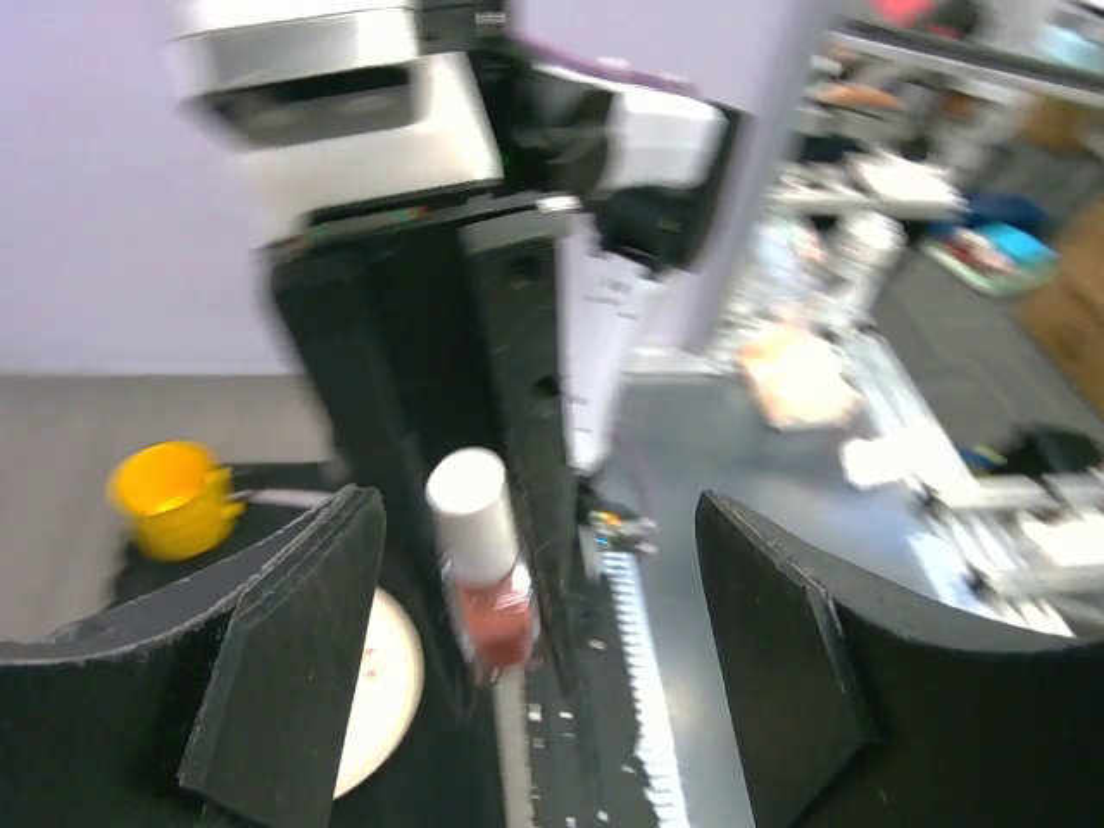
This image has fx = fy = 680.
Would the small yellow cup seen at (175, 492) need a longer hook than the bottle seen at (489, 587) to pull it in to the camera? Yes.
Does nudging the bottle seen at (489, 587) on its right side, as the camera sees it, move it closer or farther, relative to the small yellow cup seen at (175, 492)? Closer.
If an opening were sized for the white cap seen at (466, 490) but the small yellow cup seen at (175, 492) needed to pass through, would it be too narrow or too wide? Too narrow.
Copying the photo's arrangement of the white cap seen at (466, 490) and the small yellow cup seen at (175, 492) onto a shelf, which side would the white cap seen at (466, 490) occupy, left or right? Right.
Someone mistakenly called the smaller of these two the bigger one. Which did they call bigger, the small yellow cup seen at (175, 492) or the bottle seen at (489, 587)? The bottle.
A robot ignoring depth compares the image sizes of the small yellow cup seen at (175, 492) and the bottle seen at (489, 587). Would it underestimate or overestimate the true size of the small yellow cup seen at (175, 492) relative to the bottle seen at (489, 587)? Underestimate.
